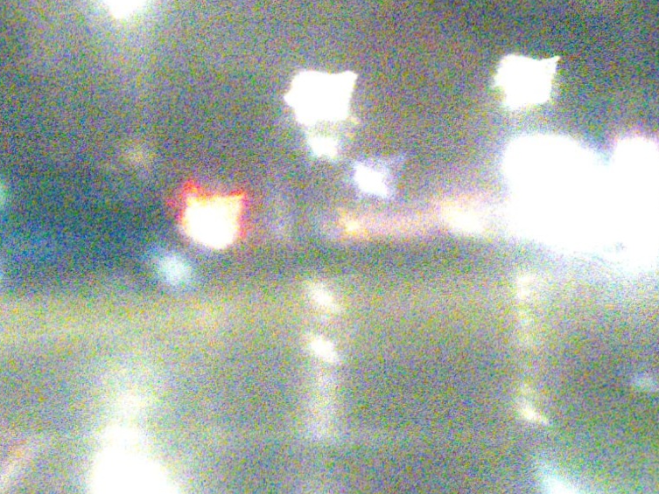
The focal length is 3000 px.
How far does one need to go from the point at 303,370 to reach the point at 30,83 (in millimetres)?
3479

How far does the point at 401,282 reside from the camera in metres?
26.4

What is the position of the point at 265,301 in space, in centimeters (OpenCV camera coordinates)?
(-56, 48, 2635)

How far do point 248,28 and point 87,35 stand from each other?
56.0 inches

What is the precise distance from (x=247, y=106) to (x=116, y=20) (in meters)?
1.37

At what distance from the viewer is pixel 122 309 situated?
85.7 feet

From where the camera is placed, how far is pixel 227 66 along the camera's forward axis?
86.4 feet

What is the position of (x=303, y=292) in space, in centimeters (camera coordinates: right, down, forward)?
(-23, 40, 2635)

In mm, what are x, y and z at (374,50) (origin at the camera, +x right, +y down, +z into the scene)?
(387, -1704, 26217)

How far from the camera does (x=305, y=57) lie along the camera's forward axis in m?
26.3

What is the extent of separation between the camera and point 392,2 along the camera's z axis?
2647 cm

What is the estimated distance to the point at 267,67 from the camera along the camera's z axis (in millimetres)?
26364

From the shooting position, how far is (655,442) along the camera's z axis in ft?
56.6

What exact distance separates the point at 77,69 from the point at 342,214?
2646 mm

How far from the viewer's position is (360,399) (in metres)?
26.2

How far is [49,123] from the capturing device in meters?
26.2

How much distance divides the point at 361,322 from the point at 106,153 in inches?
106

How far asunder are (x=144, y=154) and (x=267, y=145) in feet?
3.53
